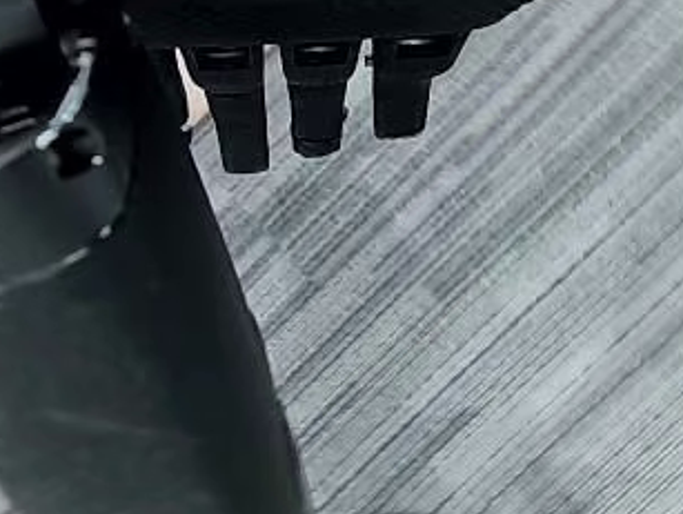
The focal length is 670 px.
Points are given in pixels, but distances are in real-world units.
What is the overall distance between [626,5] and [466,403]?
0.43m

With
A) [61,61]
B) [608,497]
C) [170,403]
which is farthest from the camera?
[608,497]

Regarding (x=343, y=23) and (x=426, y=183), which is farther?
(x=426, y=183)

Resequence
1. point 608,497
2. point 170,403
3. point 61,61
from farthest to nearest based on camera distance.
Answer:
point 608,497 > point 170,403 > point 61,61

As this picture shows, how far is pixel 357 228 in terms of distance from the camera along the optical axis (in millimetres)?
718

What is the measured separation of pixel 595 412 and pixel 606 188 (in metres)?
0.21

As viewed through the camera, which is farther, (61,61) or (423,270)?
(423,270)

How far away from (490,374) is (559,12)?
37.6 cm

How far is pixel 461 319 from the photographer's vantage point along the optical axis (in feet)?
2.29

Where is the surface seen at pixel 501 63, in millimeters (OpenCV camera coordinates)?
(164, -202, 715)

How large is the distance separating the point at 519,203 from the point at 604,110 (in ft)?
0.41

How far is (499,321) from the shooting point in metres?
0.69

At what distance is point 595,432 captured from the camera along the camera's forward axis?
26.82 inches

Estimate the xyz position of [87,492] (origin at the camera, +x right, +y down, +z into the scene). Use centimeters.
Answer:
(-3.6, 3.3, 9.3)

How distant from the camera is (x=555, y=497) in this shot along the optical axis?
67.9 centimetres

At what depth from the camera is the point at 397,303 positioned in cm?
70.6

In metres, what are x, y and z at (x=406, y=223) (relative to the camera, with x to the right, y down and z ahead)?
(0.065, -0.036, 0.712)

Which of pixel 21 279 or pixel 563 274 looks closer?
pixel 21 279

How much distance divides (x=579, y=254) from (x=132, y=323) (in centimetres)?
66.2

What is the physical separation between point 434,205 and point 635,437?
0.918 ft

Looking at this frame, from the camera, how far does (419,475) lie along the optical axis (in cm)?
68.9

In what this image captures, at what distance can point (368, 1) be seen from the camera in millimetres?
76

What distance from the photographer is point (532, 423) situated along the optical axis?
2.244ft
